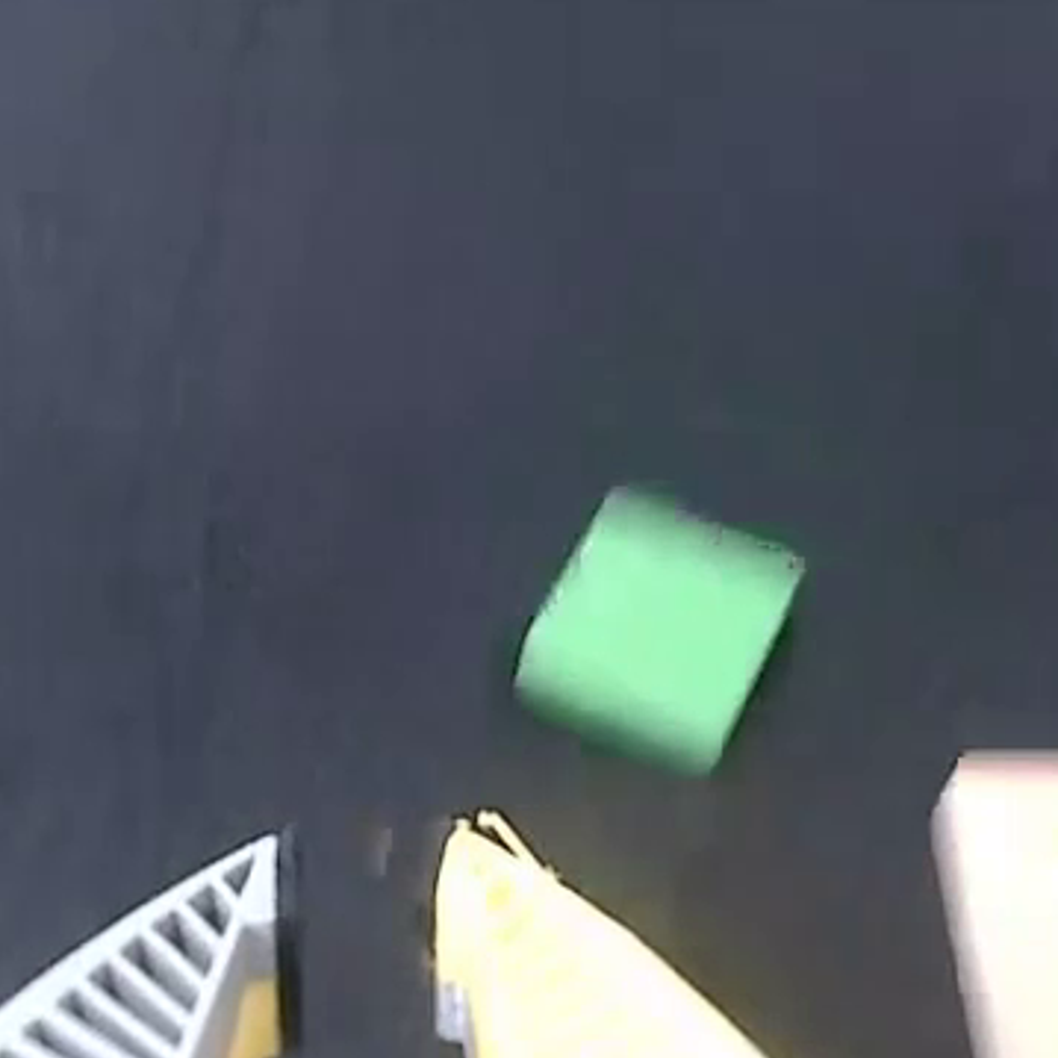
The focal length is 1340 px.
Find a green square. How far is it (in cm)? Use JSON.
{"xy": [658, 632], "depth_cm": 21.6}
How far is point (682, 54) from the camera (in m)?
0.299
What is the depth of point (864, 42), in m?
0.296
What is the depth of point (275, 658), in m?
0.229
